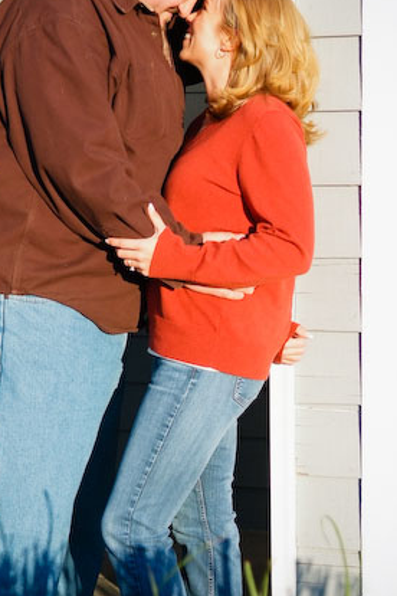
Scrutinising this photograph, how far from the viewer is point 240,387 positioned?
254 centimetres

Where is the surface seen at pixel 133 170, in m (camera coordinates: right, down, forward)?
(-0.14, -0.27, 2.52)

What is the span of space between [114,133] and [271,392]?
76cm

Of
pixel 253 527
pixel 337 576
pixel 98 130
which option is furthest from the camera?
pixel 253 527

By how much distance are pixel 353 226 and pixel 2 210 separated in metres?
0.80

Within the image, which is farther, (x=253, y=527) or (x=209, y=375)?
(x=253, y=527)

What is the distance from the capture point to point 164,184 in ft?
8.68

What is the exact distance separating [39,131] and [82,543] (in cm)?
112

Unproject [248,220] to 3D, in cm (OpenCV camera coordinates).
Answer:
(11, -16, 252)

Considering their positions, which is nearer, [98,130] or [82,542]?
[98,130]

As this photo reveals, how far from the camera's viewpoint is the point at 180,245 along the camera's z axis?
7.93ft

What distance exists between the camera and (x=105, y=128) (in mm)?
2390

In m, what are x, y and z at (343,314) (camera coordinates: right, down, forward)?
(0.33, 0.04, 2.76)

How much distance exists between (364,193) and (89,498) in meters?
1.01

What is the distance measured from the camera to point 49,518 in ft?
8.61

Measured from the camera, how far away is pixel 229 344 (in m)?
2.50

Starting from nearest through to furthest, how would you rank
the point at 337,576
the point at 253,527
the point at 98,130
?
the point at 98,130, the point at 337,576, the point at 253,527

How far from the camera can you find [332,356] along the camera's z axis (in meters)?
2.78

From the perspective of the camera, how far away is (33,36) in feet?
7.89

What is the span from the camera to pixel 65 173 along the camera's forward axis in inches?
93.4

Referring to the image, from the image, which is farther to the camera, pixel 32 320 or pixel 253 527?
pixel 253 527

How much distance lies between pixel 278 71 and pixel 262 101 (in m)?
0.07

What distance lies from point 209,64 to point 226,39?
0.07 metres
